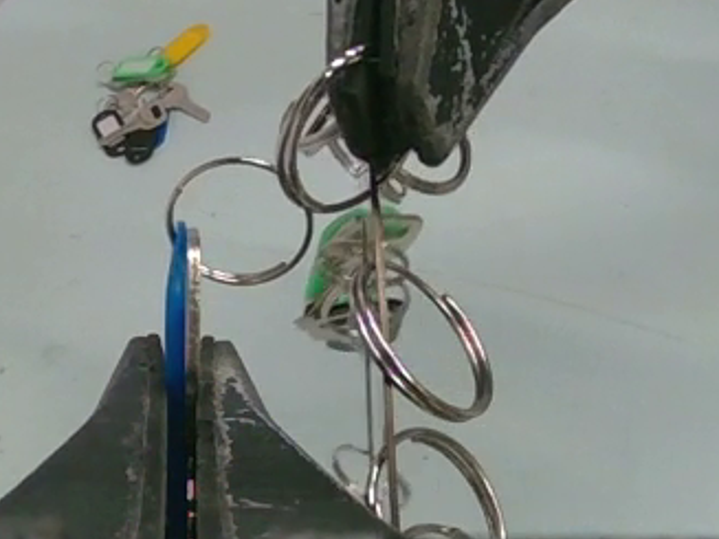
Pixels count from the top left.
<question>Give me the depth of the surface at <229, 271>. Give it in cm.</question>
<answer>The camera is 57.8 cm from the surface at <229, 271>.</answer>
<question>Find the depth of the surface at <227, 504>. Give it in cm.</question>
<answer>Roughly 8.3 cm.</answer>
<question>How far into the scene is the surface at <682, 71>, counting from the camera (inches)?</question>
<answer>The surface at <682, 71> sits about 23.2 in away.</answer>
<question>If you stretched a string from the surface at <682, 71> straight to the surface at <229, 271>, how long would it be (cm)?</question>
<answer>Straight line: 29.2 cm.</answer>
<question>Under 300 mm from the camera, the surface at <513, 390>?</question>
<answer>no</answer>
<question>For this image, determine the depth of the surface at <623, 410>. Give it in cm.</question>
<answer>The surface at <623, 410> sits about 48.3 cm away.</answer>
